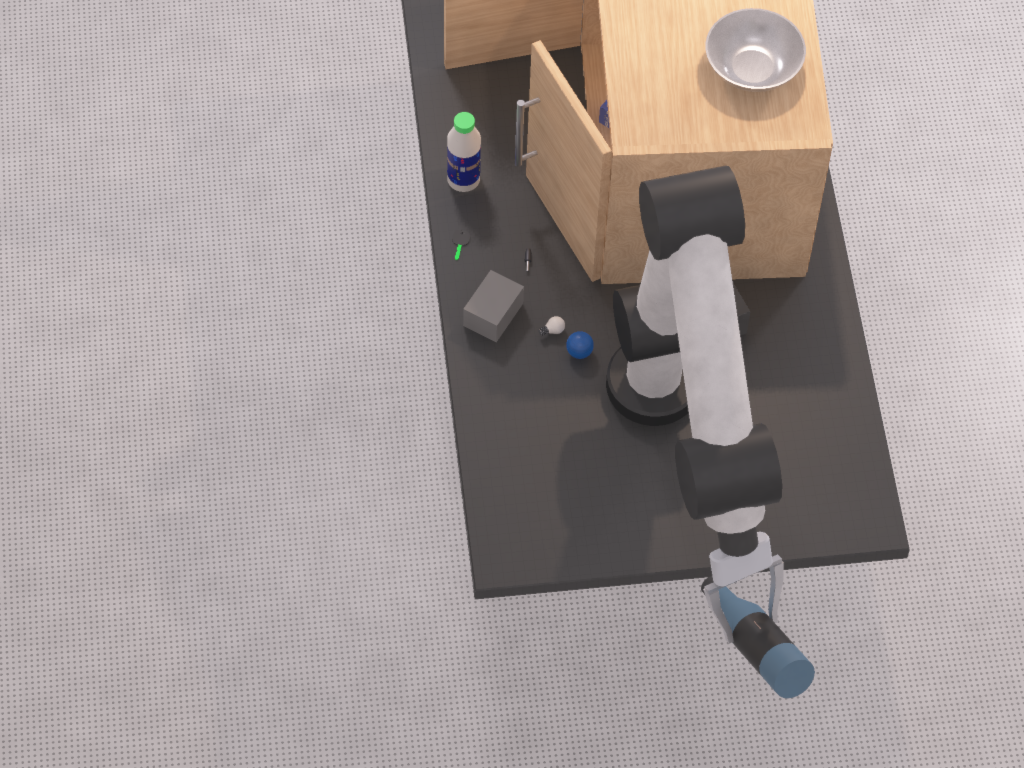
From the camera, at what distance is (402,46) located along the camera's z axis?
17.362 ft

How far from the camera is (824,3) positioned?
17.600 ft

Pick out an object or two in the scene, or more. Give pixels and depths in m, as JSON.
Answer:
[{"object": "bulb", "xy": [553, 326], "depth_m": 4.163}, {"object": "ball", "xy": [580, 345], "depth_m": 4.131}]

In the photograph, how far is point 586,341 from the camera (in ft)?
13.561

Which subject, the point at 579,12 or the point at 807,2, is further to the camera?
the point at 579,12

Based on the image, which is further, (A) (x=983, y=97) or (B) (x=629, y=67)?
(A) (x=983, y=97)

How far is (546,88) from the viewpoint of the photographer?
406.3cm

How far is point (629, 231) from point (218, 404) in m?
1.061

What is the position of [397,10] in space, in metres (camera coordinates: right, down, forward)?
(-0.214, -0.698, 5.334)

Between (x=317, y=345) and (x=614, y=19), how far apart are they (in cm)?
110.9

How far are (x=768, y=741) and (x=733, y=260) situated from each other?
2.822 ft

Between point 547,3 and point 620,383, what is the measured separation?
63.3 cm

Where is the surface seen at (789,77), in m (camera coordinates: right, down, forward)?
(0.385, -0.425, 3.965)

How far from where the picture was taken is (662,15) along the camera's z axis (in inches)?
160.36

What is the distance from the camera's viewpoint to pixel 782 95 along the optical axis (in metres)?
4.005

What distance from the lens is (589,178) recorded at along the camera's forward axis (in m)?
4.044

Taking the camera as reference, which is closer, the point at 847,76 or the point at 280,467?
the point at 280,467

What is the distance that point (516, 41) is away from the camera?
4402 millimetres
